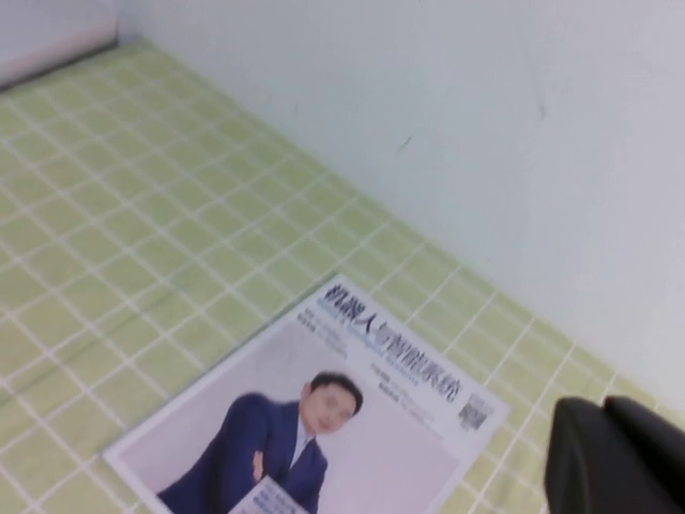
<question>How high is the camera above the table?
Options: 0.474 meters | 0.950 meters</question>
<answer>0.474 meters</answer>
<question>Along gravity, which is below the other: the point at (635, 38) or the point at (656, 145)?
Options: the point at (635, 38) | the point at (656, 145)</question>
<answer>the point at (656, 145)</answer>
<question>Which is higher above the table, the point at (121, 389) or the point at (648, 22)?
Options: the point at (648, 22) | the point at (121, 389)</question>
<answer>the point at (648, 22)</answer>
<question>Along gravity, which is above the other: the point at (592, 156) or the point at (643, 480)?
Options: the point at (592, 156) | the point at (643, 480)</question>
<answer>the point at (643, 480)</answer>
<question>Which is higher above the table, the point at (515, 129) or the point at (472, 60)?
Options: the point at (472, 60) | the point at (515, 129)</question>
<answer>the point at (472, 60)</answer>
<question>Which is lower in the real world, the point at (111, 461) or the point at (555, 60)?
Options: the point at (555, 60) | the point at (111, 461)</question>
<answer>the point at (111, 461)</answer>
